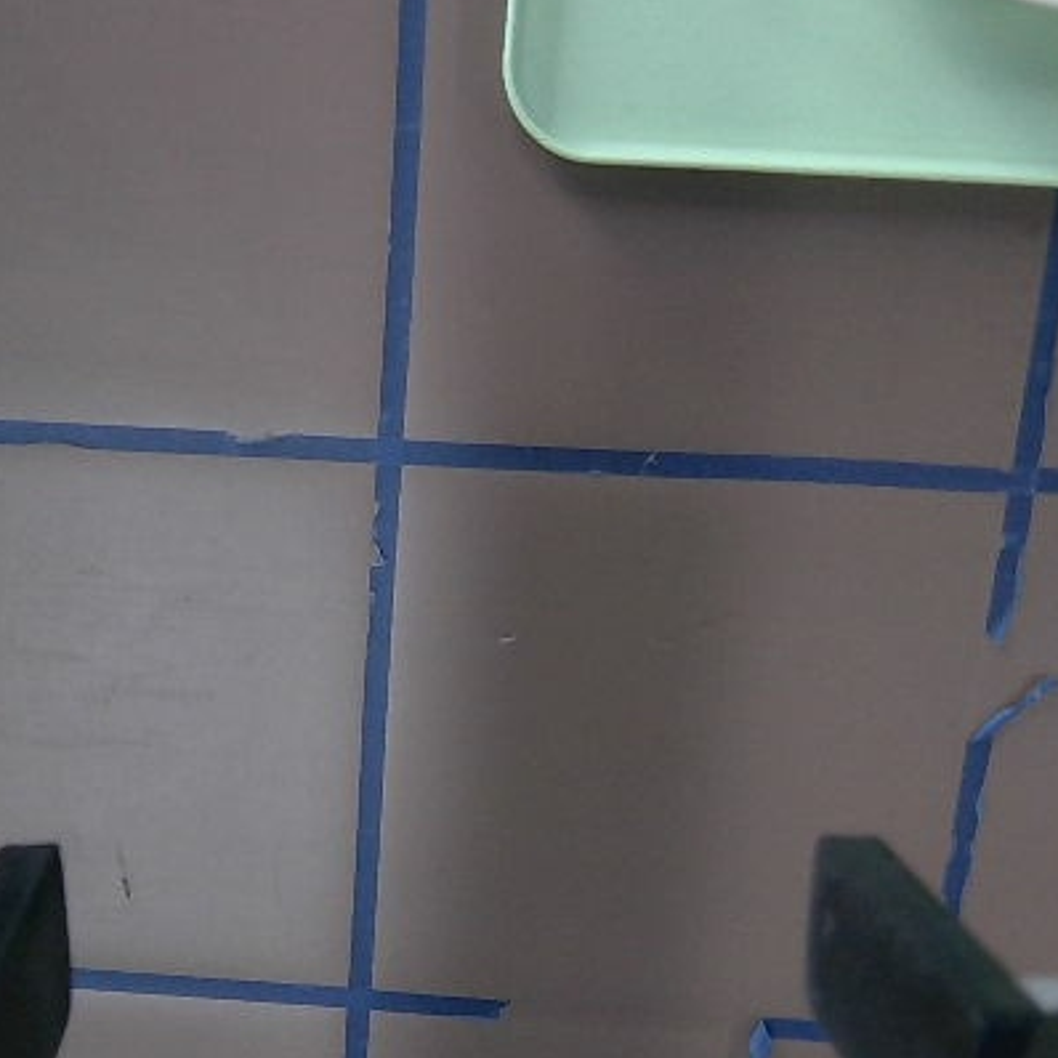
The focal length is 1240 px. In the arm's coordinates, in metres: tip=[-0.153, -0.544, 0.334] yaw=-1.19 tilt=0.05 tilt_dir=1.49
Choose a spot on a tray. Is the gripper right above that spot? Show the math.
Tray: at (740, 54)
Spot straight below the gripper: (437, 513)
Offset right in the image ≈ 0.108 m
Offset up in the image ≈ 0.166 m
Image right, in the arm's axes = (cos(yaw), sin(yaw)) = (cos(-1.19), sin(-1.19)) = (0.372, -0.928)
Image up, in the arm's axes = (-sin(yaw), cos(yaw)) = (0.928, 0.372)
Move = offset right × image right + offset up × image up = 0.108 × (0.372, -0.928) + 0.166 × (0.928, 0.372) = (0.194, -0.038) m
New position = tip + move = (-0.153, -0.544) + (0.194, -0.038) = (0.041, -0.582) m
Distance to move = √(0.194² + (-0.038)²) = 0.198 m
Lined up (within 0.02 m)? 0.198 ≥ 0.02, so no
